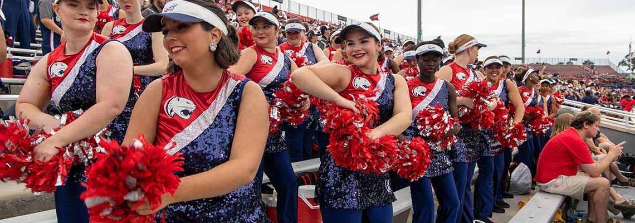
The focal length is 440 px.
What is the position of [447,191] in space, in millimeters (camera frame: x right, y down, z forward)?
(1093, 672, 3707)

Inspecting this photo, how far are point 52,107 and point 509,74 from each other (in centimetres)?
948

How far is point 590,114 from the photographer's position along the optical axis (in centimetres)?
614

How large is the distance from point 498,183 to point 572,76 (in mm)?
67077

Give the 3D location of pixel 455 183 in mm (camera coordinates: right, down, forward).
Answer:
(1316, 681, 4195)

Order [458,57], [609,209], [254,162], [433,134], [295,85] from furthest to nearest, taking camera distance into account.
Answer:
1. [609,209]
2. [458,57]
3. [433,134]
4. [295,85]
5. [254,162]

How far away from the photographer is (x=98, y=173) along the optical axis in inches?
47.6

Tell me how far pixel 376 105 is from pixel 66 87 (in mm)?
1660

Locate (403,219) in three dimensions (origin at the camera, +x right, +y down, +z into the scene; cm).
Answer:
(92, 116, 471)

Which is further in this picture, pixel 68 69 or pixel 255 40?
pixel 255 40

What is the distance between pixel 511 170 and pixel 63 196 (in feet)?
22.5

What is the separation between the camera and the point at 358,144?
2354mm

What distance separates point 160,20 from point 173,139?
1.59ft

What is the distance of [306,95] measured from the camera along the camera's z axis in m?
3.27

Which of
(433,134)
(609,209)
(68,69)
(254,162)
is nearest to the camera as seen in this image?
(254,162)

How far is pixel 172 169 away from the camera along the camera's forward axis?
1.29m

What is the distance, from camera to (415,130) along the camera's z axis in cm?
368

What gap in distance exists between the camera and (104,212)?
4.09 feet

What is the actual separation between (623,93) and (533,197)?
36004 mm

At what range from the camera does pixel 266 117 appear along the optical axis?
5.77 feet

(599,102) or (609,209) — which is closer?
(609,209)

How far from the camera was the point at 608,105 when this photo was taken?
19.6 meters

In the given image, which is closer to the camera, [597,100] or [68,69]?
[68,69]
